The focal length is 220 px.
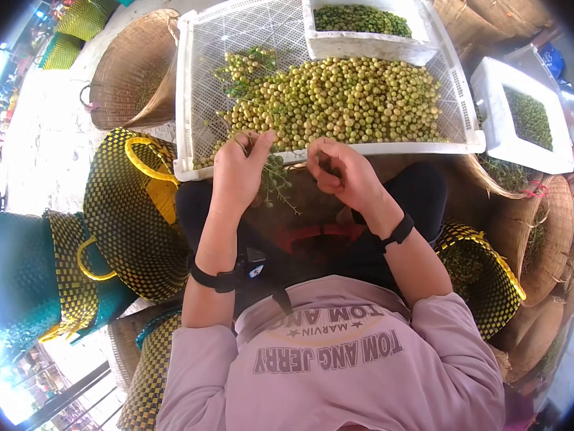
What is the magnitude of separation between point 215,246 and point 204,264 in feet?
0.111

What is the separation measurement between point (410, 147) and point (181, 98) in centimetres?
60.8

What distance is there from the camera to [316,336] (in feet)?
0.717

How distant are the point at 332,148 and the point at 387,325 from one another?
0.758 ft

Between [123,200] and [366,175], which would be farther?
[123,200]

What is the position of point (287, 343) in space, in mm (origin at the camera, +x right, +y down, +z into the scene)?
(1, 142, 217)

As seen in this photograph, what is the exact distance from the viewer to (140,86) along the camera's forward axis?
893mm

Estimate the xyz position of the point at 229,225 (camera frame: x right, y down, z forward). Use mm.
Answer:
(-72, 12, 269)

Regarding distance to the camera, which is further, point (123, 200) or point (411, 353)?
point (123, 200)

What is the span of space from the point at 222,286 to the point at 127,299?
0.911 meters

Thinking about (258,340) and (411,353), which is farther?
(258,340)

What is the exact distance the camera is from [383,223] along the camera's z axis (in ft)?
0.978

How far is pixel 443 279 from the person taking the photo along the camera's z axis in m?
0.280

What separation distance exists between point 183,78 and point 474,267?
4.743ft

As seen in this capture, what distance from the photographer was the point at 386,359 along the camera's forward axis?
176 millimetres

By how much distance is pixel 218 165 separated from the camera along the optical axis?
0.266m

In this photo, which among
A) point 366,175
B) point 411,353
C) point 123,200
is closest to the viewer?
point 411,353

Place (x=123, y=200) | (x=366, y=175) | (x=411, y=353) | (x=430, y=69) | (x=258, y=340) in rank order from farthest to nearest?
(x=123, y=200) → (x=430, y=69) → (x=366, y=175) → (x=258, y=340) → (x=411, y=353)

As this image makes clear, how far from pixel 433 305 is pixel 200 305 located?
354 millimetres

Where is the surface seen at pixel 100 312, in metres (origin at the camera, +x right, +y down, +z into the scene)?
(-0.832, 0.420, 0.643)

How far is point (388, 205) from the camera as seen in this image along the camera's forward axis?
0.289m

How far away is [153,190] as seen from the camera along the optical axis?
1.071 m

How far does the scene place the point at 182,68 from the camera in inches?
19.78
